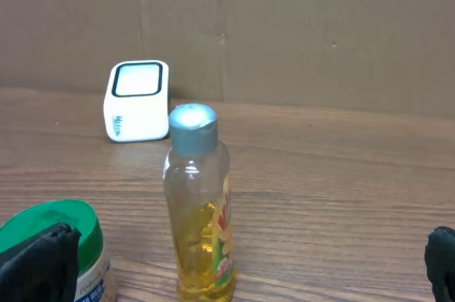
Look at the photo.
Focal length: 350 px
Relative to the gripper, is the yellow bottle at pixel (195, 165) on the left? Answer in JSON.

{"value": true}

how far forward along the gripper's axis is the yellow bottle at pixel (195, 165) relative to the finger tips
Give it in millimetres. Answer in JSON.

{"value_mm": 120}

